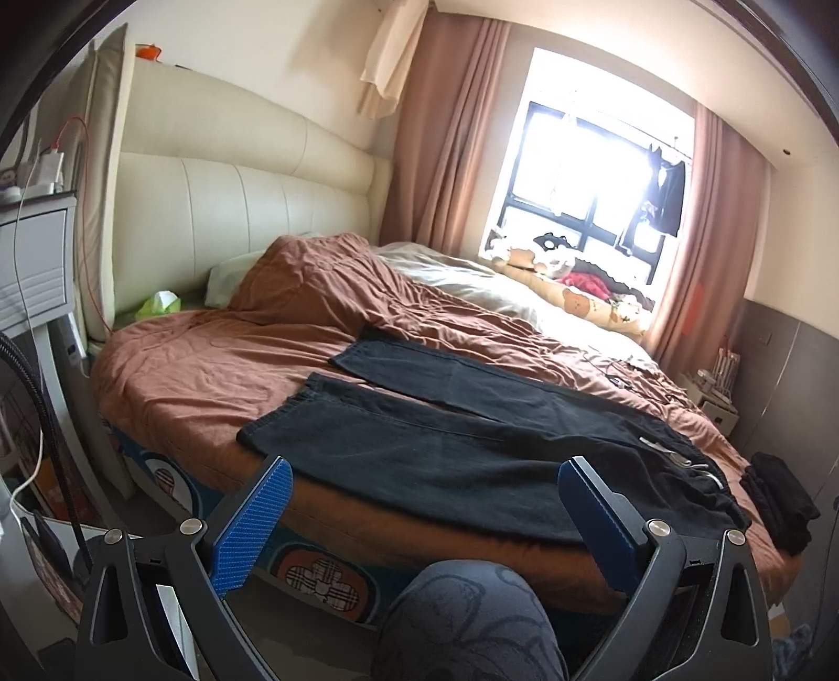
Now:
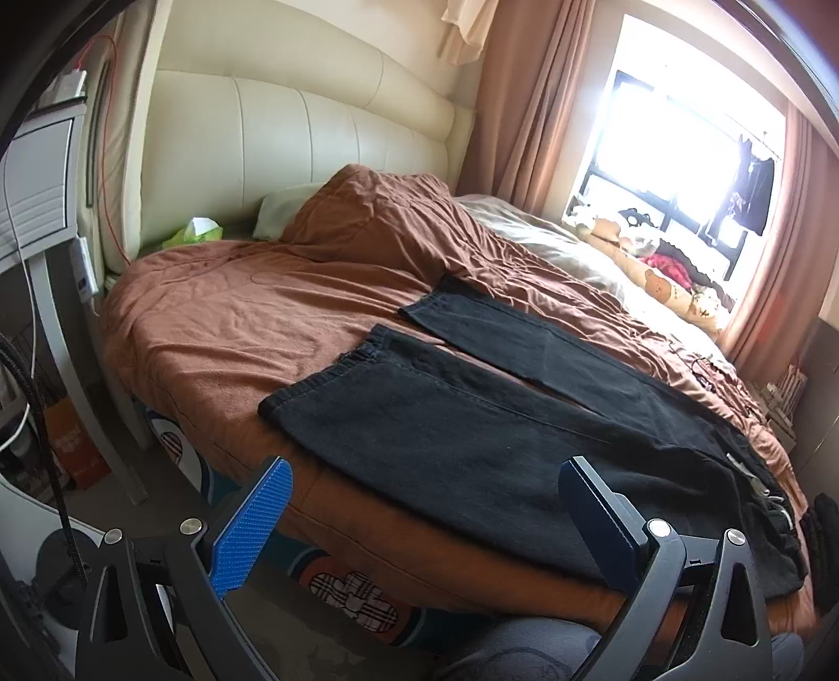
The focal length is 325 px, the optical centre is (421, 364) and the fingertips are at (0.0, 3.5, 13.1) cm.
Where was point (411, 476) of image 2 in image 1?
[344, 472]
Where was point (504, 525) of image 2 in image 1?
[411, 498]
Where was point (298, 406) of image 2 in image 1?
[263, 432]
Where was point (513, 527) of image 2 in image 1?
[418, 499]
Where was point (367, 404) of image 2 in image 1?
[310, 429]
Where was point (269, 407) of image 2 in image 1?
[244, 435]
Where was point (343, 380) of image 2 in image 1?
[291, 414]
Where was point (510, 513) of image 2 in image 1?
[416, 489]
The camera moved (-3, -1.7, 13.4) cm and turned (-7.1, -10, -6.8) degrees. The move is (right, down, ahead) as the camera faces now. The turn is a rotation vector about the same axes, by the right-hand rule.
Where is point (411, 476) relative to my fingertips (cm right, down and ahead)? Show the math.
Same point in image 1: (344, 472)
Lens distortion: small
Corrected for the turn = (344, 472) rotated by (7.1, 10, 6.8) degrees = (394, 421)
Disparity in y = 421 - 476 = -55 px
Pixels from centre = 421 - 364 = 57 px
Depth = (focal length * move down - pixels from centre * move ahead) / disparity = (325 * (-1.7) - 57 * 13.4) / (-55) = (-552.5 - 763.8) / (-55) = -1316.3 / (-55) = 23.9 cm
Right of the camera ~ -0.8 cm
Down from the camera ~ 8.7 cm
Offset = (right, down, depth) - fingertips = (-0.8, 8.7, 23.9) - (0.0, 3.5, 13.1) = (-0.8, 5.2, 10.8) cm
Would the fingertips close on that exact spot? no
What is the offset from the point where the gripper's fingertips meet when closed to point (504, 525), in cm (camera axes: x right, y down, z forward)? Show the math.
Same point in image 1: (411, 498)
Lens distortion: too large to triangulate
Estimated depth ~ 22.7 cm
Right of the camera ~ 6.5 cm
Down from the camera ~ 12.7 cm
Offset = (right, down, depth) - fingertips = (6.5, 12.7, 22.7) - (0.0, 3.5, 13.1) = (6.5, 9.2, 9.6) cm
Would the fingertips close on that exact spot? no
